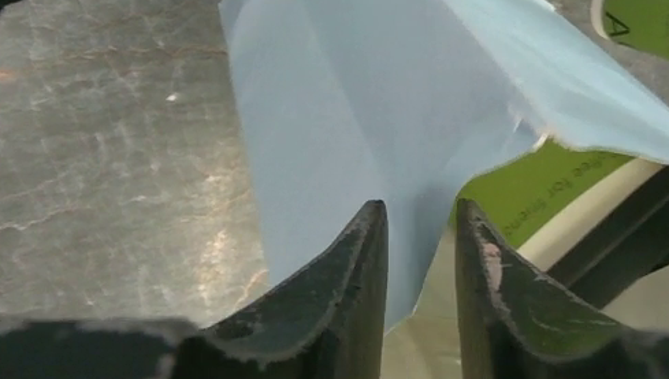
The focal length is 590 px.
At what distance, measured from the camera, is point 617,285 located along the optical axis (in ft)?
0.66

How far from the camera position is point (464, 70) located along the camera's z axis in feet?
0.53

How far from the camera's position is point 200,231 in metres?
0.41

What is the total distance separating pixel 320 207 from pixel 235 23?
163mm

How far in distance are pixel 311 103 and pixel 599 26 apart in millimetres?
372

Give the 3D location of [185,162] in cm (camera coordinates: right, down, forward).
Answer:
(-9.1, -1.8, 38.7)

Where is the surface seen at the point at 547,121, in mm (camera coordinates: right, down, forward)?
(52, -16, 137)

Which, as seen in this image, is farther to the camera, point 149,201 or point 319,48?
point 149,201

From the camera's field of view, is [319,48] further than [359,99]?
Yes

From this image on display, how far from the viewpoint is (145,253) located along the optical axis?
1.307ft

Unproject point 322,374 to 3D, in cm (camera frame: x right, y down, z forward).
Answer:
(-0.1, 2.2, 7.4)

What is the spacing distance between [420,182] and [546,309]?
0.286ft

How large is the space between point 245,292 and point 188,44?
0.582 ft

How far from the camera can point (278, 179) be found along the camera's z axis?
23.8cm

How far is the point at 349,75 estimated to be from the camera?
211 millimetres

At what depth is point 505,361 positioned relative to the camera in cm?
7.3

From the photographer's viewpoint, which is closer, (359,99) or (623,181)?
(623,181)

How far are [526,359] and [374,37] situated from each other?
6.25 inches

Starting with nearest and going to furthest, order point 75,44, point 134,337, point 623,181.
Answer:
point 134,337 → point 623,181 → point 75,44

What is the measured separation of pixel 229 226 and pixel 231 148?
0.05 m

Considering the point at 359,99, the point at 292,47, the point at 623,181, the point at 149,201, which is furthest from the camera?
the point at 149,201

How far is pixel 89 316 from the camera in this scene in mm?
398

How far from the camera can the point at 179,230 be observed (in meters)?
0.40
